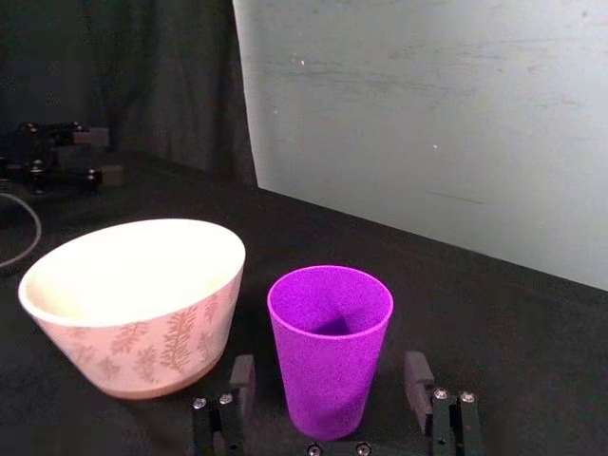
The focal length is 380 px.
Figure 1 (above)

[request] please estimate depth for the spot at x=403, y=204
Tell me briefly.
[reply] Approximately 78.8 cm.
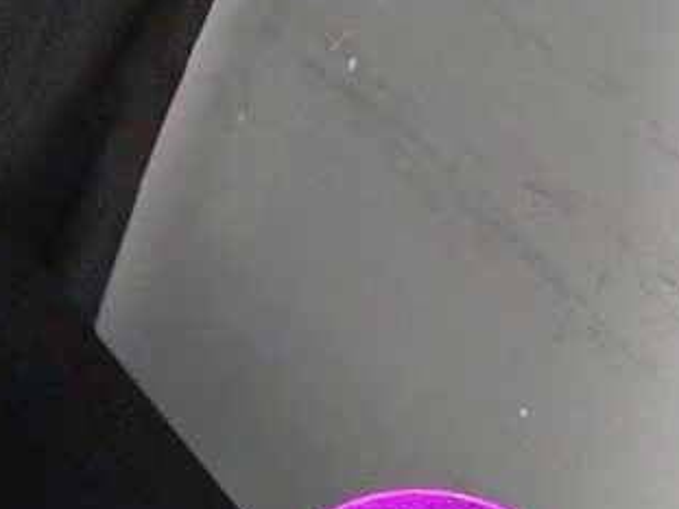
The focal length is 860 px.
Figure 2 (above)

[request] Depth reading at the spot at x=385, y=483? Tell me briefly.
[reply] 78.6 cm or so.
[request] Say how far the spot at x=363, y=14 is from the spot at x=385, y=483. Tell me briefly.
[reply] Somewhere around 43.1 cm.
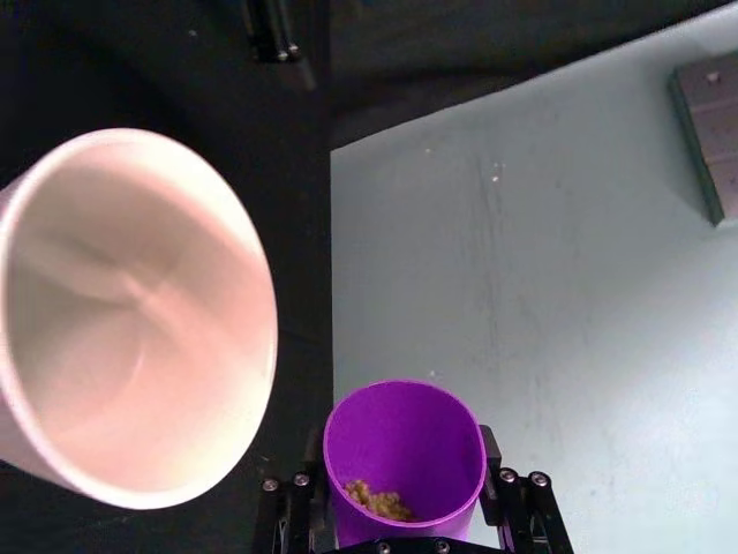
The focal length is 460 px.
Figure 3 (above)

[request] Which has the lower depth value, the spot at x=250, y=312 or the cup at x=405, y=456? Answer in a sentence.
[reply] The cup at x=405, y=456 is nearer.
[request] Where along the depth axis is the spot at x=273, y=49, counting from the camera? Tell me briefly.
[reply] Looks like 23.8 cm.
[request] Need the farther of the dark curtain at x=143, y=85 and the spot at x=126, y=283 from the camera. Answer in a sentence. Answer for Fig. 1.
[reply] The farther one is the dark curtain at x=143, y=85.
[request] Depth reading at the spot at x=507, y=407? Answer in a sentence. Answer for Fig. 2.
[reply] That's 71.2 cm.
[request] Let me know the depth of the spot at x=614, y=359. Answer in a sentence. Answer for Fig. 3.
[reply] The depth is 64.6 cm.
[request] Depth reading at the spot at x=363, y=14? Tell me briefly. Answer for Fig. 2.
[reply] 79.5 cm from the camera.
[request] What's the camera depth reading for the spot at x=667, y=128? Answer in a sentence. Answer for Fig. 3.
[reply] The camera is 71.3 cm from the spot at x=667, y=128.
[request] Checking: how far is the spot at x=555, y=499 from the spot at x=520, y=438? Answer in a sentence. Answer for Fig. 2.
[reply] It's about 5.6 cm.
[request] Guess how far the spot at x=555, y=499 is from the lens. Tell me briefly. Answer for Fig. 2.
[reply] Approximately 68.8 cm.
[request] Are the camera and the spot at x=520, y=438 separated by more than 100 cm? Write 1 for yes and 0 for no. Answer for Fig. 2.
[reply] 0
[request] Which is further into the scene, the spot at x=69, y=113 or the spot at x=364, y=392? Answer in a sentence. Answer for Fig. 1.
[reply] The spot at x=69, y=113 lies farther out.
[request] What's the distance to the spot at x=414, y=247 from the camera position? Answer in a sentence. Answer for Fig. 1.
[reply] The spot at x=414, y=247 sits about 41.9 cm away.
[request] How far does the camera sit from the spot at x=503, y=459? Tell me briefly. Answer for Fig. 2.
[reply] 71.5 cm from the camera.
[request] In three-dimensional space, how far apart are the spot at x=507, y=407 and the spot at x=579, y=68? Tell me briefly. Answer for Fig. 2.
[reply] Roughly 28.0 cm in a straight line.
